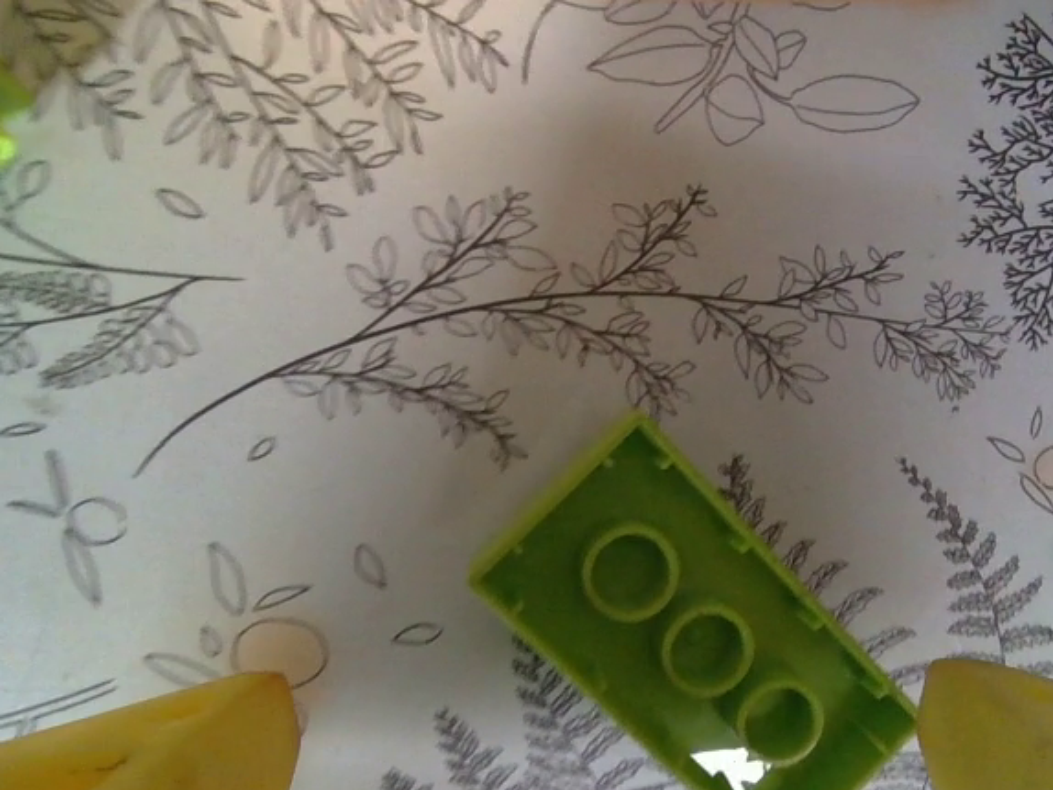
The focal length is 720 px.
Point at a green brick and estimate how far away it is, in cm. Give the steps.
Position in the image: (630, 576)
Endpoints: (621, 723), (780, 564)
Apparent size = sqrt((780 - 621)^2 + (723 - 564)^2) = 225 px
Real size: about 3.1 cm
Depth = focal length * real size / apparent size = 720 * 3.1 / 225 = 9.9 cm
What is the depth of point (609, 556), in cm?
9.6
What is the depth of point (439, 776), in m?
0.107
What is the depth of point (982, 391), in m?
0.115
